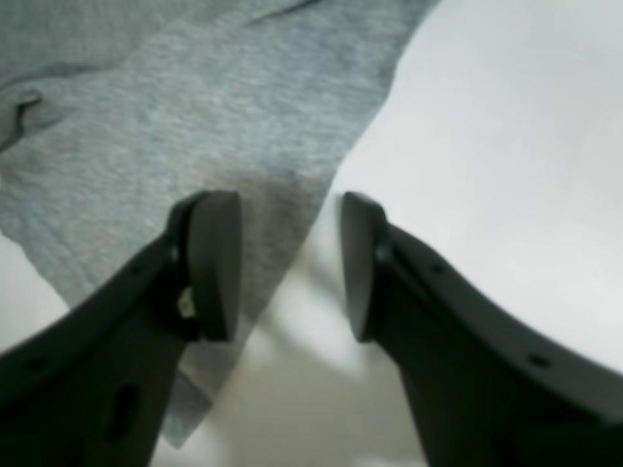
The camera is separated from the sleeve at (184, 129) by 0.157 meters.
Pixel (417, 94) sits 0.132 meters from the camera.
Looking through the camera, pixel (12, 176) is about 0.181 meters away.
Looking through the camera, pixel (22, 268) is about 0.193 meters away.
The distance of the sleeve at (184, 129) from pixel (287, 191) is about 0.058 meters.
